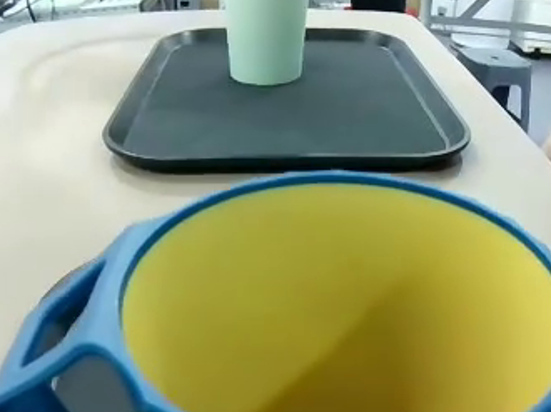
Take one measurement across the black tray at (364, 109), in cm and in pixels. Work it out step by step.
Actual span ≈ 26.9 cm
Edge pixels: (122, 101), (446, 98)
Span in pixels = √((446 - 122)² + (101 - 98)²) = 324 px
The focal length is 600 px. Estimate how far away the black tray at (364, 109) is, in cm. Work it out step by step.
Depth = focal length · actual span / span in pixels = 600 · 26.9 / 324 = 49.8 cm
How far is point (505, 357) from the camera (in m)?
0.12
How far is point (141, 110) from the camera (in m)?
0.47
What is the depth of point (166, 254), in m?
0.11
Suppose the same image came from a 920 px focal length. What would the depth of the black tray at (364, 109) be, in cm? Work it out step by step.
Depth = focal length · actual span / span in pixels = 920 · 26.9 / 324 = 76.4 cm
